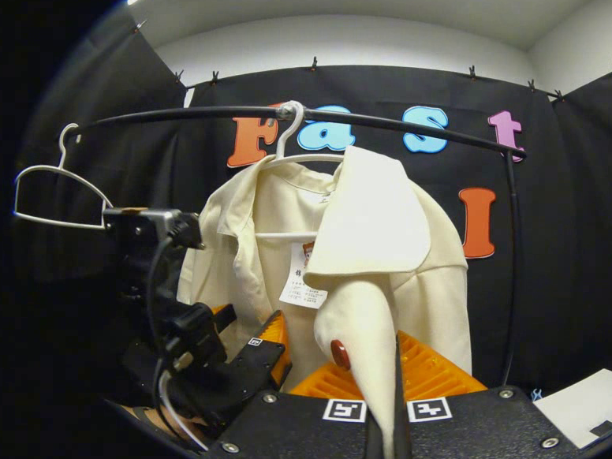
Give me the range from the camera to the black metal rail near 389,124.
The distance from the camera to the black metal rail near 389,124 is 33.9 cm.
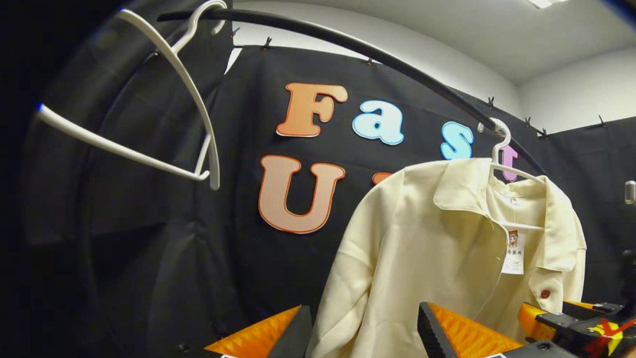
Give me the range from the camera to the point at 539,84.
The distance from the camera to the point at 539,84 is 135.9 cm.
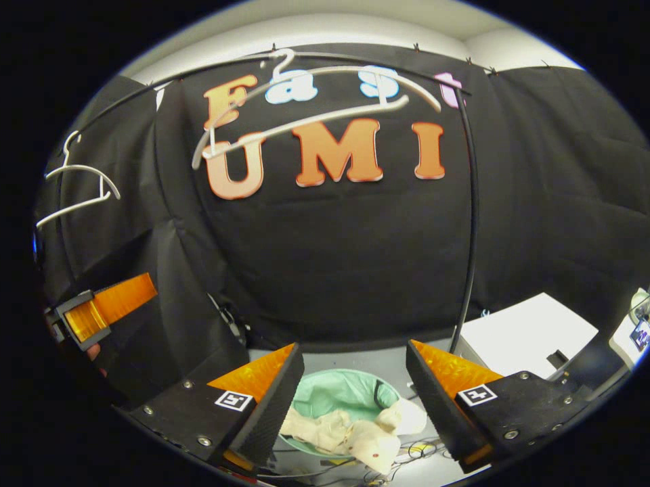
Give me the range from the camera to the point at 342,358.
The distance from the camera to the point at 342,358 is 101.7 cm.
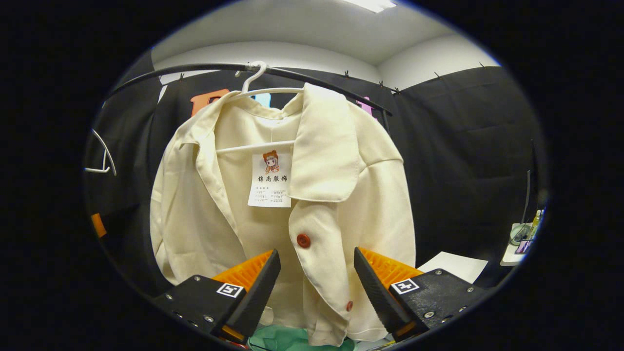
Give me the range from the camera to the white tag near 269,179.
The distance from the camera to the white tag near 269,179 is 18.1 cm.
